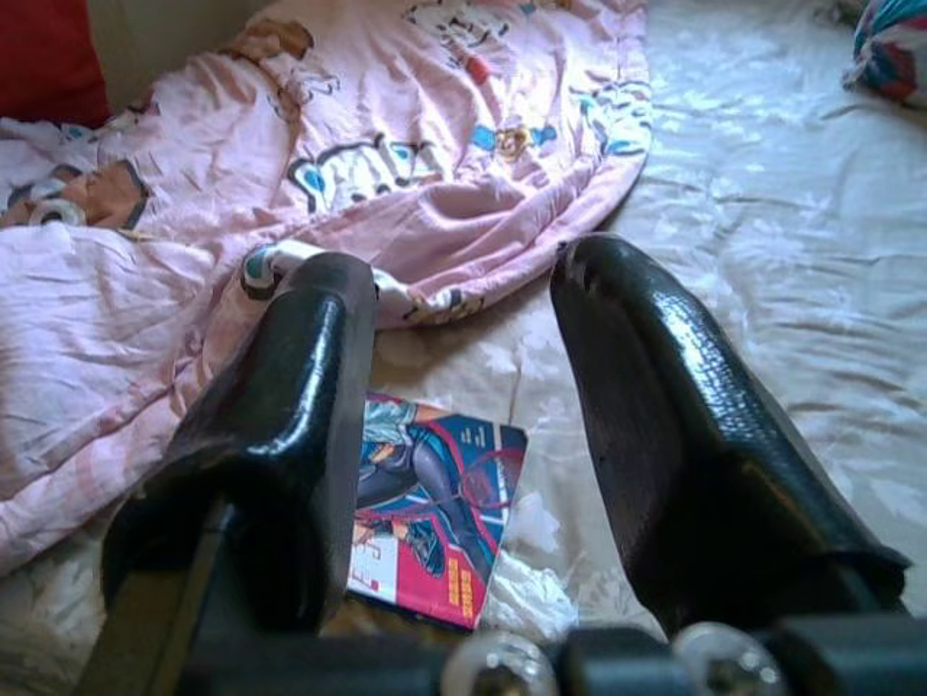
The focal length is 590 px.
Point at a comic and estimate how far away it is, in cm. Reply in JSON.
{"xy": [439, 471], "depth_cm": 41.1}
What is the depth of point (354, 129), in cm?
71.1
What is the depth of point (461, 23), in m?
0.960
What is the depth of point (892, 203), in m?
0.670
